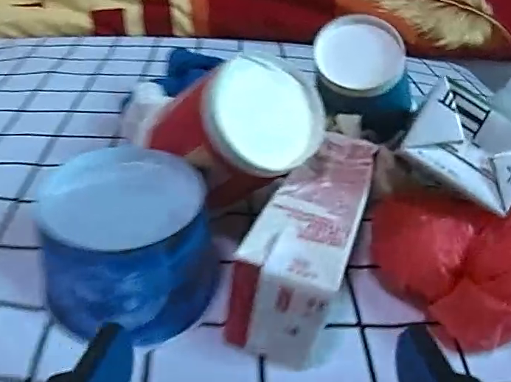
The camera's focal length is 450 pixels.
Turned upside down by a half turn, would the image show the red bag at pixel x=492, y=279 in its right half? Format: JSON Answer: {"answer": "no"}
For a grab at the centre of this view, which way should the robot correct to get the red bag at pixel x=492, y=279, right or left? Format: JSON Answer: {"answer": "right"}
